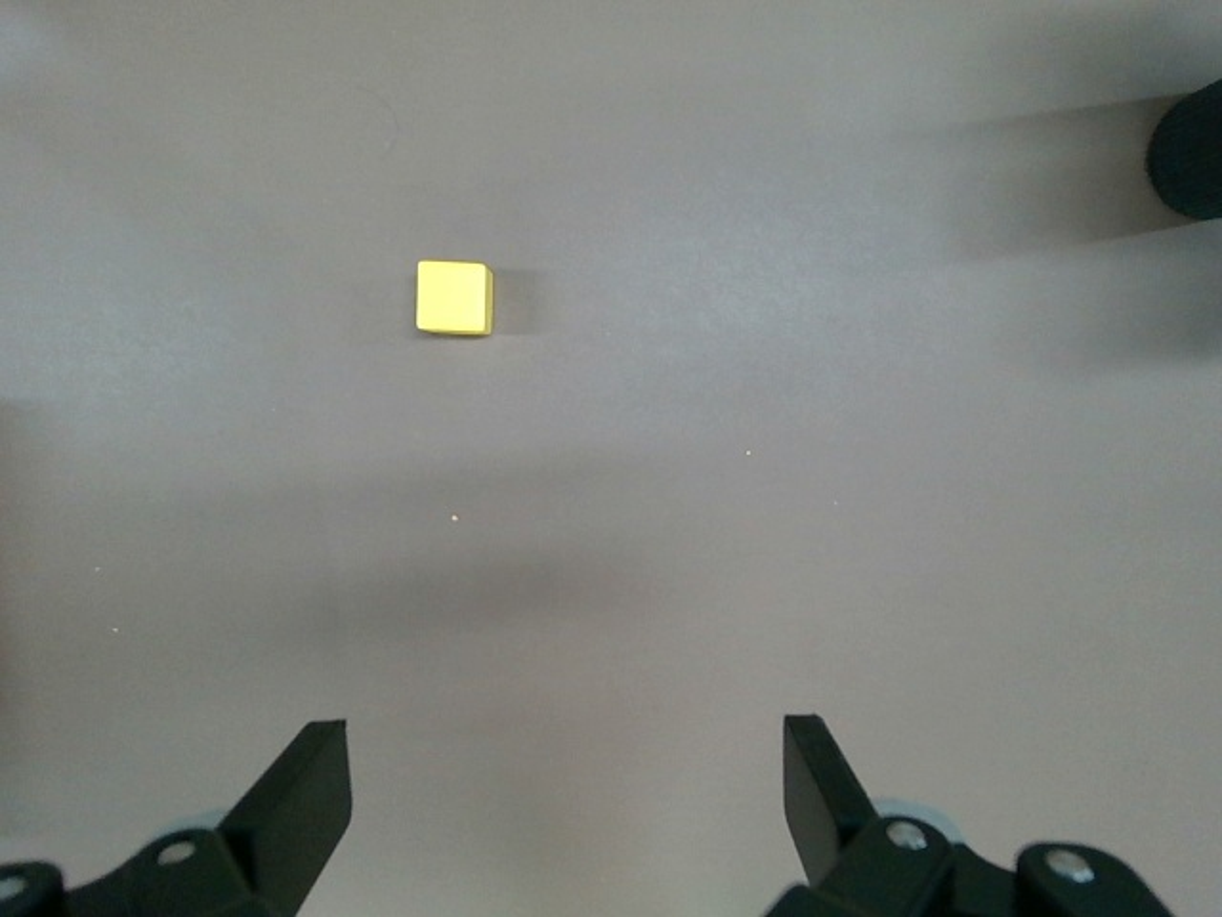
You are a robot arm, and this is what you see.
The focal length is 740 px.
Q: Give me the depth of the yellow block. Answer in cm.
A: 53.9 centimeters
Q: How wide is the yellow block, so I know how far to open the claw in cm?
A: 5.3 centimeters
